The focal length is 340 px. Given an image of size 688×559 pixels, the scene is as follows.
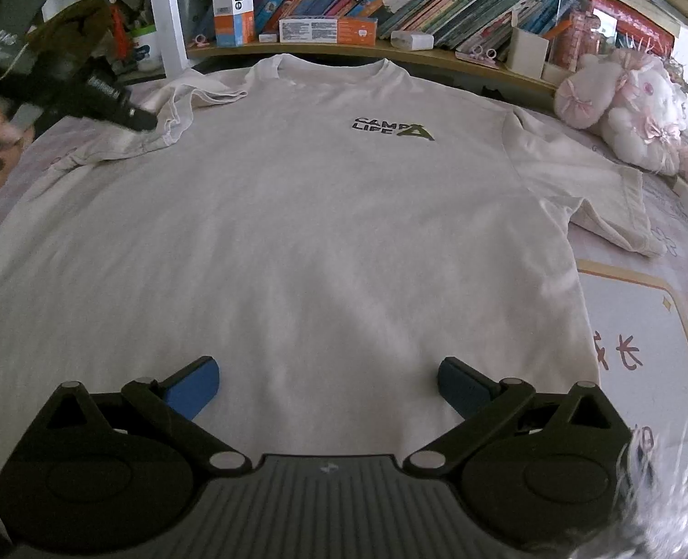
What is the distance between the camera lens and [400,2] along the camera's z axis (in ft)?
1.31

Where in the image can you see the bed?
[678,244]

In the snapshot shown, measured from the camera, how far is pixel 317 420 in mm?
139

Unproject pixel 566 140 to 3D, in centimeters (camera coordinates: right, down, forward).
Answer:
(25.9, -15.9, 30.9)

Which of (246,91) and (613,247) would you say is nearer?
(613,247)

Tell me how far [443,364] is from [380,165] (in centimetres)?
17.6

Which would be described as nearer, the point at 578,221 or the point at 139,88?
the point at 578,221

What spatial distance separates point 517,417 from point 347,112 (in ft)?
1.08

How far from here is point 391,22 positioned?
1.396 ft

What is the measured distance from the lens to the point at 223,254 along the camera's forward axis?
19.7cm

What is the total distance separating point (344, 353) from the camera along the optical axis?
16.1cm

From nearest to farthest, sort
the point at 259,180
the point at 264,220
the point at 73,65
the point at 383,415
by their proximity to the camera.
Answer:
the point at 383,415 → the point at 264,220 → the point at 259,180 → the point at 73,65

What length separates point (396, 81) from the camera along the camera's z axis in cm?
39.0

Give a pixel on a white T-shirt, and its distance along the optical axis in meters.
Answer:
[316, 213], 0.222 meters

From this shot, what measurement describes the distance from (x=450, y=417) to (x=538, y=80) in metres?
0.51

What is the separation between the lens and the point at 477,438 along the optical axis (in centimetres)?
6.4

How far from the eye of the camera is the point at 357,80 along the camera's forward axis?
38.8 centimetres

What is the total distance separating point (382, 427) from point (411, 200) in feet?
0.52

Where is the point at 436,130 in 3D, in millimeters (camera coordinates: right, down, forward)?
(94, -148, 310)
